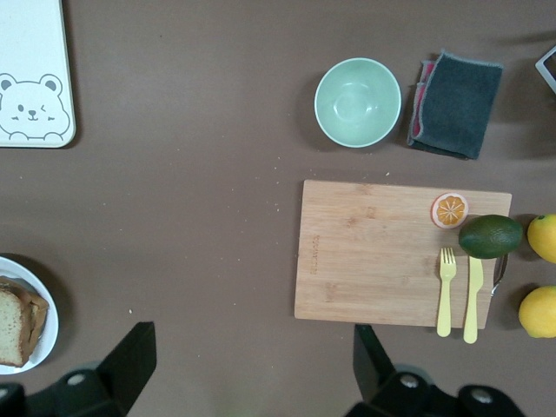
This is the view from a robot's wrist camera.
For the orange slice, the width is 59 mm.
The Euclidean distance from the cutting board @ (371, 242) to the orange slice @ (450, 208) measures 133 mm.
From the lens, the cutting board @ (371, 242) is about 541 mm away.
